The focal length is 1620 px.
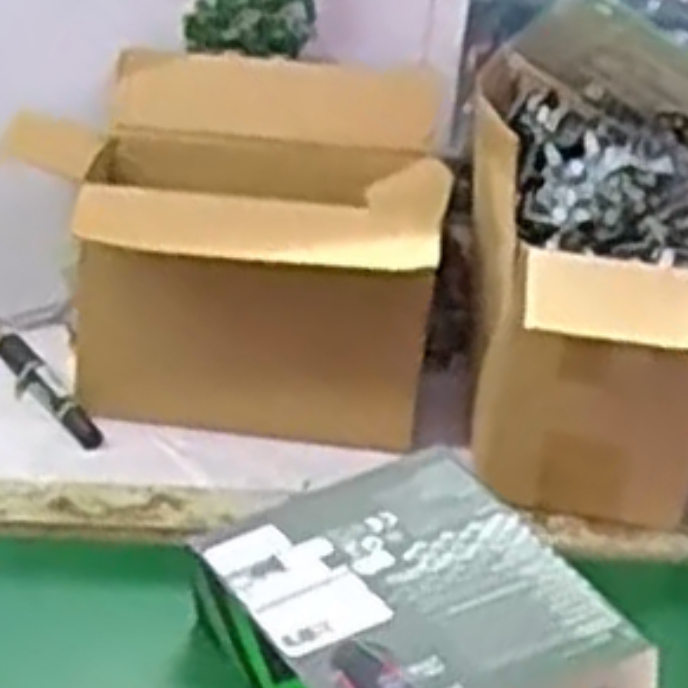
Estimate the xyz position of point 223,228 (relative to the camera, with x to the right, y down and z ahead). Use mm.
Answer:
(-76, -73, 1018)

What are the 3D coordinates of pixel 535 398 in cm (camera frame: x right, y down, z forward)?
(11.4, 3.3, 99.4)

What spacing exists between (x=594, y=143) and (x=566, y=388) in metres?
0.16

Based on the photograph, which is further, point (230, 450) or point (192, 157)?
point (192, 157)

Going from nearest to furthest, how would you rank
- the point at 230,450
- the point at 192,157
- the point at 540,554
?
the point at 540,554 < the point at 230,450 < the point at 192,157

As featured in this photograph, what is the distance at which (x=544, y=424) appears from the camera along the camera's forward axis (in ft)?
3.30

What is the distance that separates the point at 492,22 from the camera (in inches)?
46.37

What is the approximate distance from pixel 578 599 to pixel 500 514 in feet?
0.27

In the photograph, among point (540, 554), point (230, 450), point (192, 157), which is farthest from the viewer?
point (192, 157)

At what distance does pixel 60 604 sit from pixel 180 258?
0.813ft

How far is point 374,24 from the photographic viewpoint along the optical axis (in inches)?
45.81

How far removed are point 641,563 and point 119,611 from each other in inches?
12.99

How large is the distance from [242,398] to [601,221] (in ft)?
0.87

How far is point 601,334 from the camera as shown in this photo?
3.120 feet

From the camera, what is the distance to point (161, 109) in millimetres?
1148

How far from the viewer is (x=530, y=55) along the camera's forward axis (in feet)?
3.72

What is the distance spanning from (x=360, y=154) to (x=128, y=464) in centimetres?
30.5

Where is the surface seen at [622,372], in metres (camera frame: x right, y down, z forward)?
(0.164, 0.017, 0.989)

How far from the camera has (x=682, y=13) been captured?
1.15 metres

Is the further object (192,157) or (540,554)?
(192,157)

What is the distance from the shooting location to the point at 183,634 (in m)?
0.87

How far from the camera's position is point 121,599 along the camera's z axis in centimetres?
90.5
